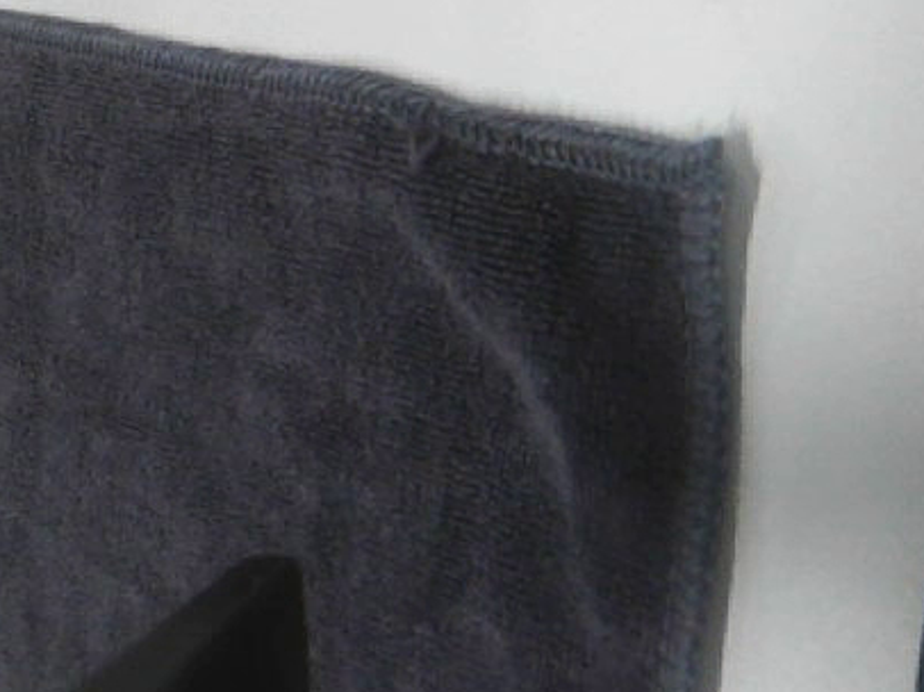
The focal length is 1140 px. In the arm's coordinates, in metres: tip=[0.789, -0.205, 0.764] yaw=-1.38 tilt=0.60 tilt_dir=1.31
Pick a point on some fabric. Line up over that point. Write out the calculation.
Fabric: pixel (485, 347)
Spot straight below the gripper: (718, 568)
Offset right in the picture ≈ -0.037 m
Offset up in the picture ≈ 0.025 m
Picture right, in the arm's axes = (cos(yaw), sin(yaw)) = (cos(-1.38), sin(-1.38)) = (0.190, -0.982)
Picture up, in the arm's axes = (-sin(yaw), cos(yaw)) = (0.982, 0.190)
Move = offset right · picture right + offset up · picture up = -0.037 · (0.190, -0.982) + 0.025 · (0.982, 0.190) = (0.018, 0.041) m
Goal = tip + move = (0.789, -0.205) + (0.018, 0.041) = (0.807, -0.164) m
Length of the move = √(0.018² + 0.041²) = 0.045 m
Lined up already (within 0.02 m)? 0.045 ≥ 0.02, so no
